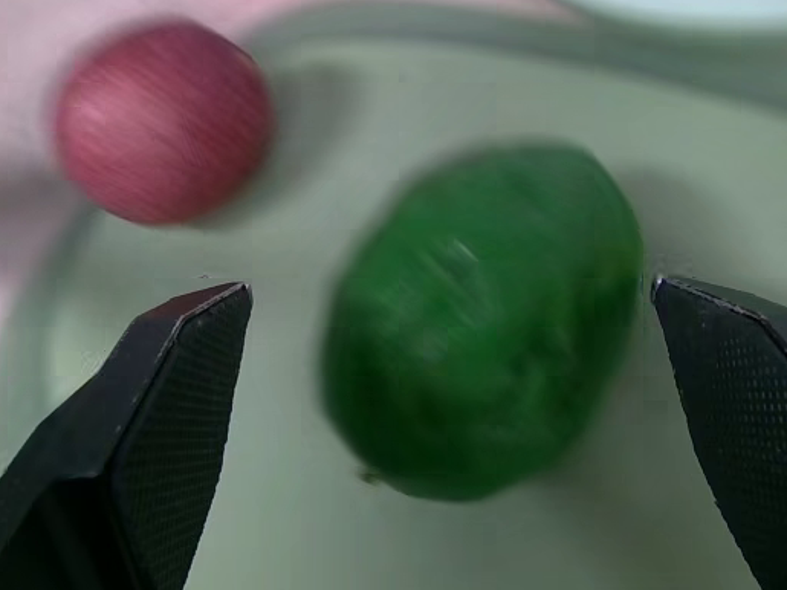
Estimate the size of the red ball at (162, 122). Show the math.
True size ≈ 5.9 cm
Edges: (92, 197), (234, 46)
Size in the image = √((234 − 92)² + (197 − 46)²) = 207 px
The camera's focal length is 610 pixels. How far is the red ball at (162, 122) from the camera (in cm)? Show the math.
Distance = focal length × true size / size in the image = 610 × 5.9 / 207 = 17.4 cm
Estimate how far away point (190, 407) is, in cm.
7.4
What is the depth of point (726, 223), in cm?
13.1
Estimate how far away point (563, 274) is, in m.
0.098
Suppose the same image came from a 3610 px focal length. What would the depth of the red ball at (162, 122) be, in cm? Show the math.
Distance = focal length × true size / size in the image = 3610 × 5.9 / 207 = 102.9 cm
